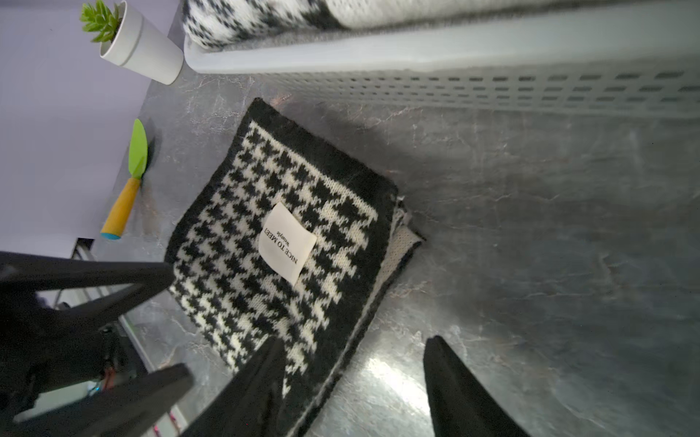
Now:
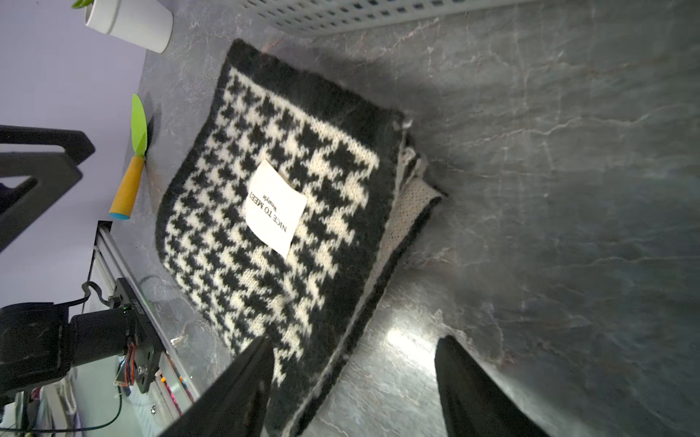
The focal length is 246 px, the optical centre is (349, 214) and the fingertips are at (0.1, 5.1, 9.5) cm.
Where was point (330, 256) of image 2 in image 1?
[335, 286]
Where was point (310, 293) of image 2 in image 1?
[315, 316]
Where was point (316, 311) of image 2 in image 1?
[321, 331]
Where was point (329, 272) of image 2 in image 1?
[333, 299]
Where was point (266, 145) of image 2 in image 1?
[282, 190]
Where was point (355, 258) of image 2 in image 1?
[356, 288]
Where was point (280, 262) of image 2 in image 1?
[288, 289]
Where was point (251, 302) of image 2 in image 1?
[259, 323]
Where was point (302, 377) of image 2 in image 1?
[306, 387]
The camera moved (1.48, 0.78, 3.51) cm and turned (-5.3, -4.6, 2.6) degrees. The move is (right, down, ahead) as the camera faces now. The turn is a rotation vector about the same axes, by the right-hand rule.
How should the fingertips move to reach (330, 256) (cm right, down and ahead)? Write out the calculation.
In image 1: (335, 286)
Lens distortion: small
Without the rotation = (335, 286) rotated by (5.3, 4.6, -2.6) degrees = (358, 262)
Disparity in x = 358 − 330 = 28 px
Pixels from centre = 358 − 349 = 9 px
Depth = (focal length × move right − pixels from centre × move ahead) ÷ disparity = (246 × 1.48 − 9 × 3.51) ÷ 28 = (364.08 − 31.59) ÷ 28 = 332.49 ÷ 28 = 11.9 cm
Right of the camera = (x − centre x) × depth ÷ focal length = (330 − 349) × 11.9 ÷ 246 = -0.9 cm
Down from the camera = (y − centre y) × depth ÷ focal length = (256 − 214) × 11.9 ÷ 246 = 2.0 cm
From the fingertips = (right, down, depth) − fingertips = (-0.9, 2.0, 11.9) − (0.1, 5.1, 9.5) = (-1.0, -3.1, 2.4) cm
If I closed now, would that point be between the fingertips? no
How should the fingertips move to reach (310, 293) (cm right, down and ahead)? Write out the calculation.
In image 1: (315, 316)
Lens distortion: small
Without the rotation = (315, 316) rotated by (5.3, 4.6, -2.6) degrees = (340, 291)
Disparity in x = 340 − 310 = 30 px
Pixels from centre = 340 − 349 = -9 px
Depth = (focal length × move right − pixels from centre × move ahead) ÷ disparity = (246 × 1.48 − (-9) × 3.51) ÷ 30 = (364.08 − (-31.59)) ÷ 30 = 395.67 ÷ 30 = 13.2 cm
Right of the camera ≈ -2.1 cm
Down from the camera ≈ 3.9 cm
From the fingertips = (right, down, depth) − fingertips = (-2.1, 3.9, 13.2) − (0.1, 5.1, 9.5) = (-2.2, -1.2, 3.7) cm
If I closed now, would that point be between the fingertips? no
